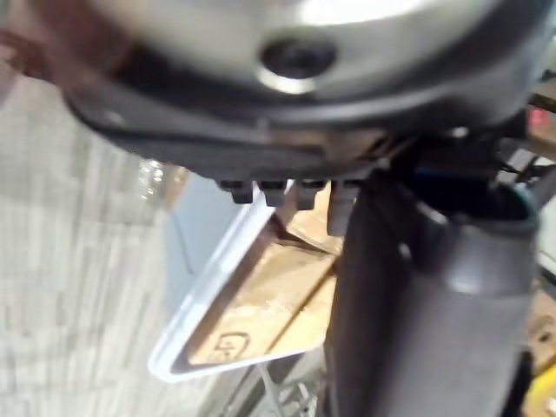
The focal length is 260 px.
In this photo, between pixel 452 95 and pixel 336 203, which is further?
pixel 336 203

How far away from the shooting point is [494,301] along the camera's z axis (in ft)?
0.130

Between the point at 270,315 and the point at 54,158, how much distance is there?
0.703 m

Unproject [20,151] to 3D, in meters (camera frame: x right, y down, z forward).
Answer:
(-0.651, -0.172, 0.613)

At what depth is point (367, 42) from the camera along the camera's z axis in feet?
0.133

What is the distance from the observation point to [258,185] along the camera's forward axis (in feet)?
0.371

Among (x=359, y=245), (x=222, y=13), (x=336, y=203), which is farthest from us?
(x=336, y=203)

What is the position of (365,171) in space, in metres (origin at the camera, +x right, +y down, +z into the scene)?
(0.021, -0.014, 0.072)

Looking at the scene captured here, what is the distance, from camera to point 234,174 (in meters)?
0.083

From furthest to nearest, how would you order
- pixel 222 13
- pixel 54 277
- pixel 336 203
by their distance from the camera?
pixel 54 277 → pixel 336 203 → pixel 222 13

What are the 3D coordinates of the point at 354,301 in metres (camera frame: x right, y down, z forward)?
(0.015, 0.019, 0.061)

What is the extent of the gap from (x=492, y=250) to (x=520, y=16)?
35 mm

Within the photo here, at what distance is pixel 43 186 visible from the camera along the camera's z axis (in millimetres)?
686

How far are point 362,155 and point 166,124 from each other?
4.3 cm

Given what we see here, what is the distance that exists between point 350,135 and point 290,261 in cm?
28.7

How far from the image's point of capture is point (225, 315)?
1.134 feet

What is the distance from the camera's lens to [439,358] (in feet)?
0.144

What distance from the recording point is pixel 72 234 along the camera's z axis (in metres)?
0.821

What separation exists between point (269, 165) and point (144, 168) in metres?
0.848

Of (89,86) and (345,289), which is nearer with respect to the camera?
(89,86)

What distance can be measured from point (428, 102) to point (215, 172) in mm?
60

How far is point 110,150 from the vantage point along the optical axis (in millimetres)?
706

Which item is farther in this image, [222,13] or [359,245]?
[359,245]
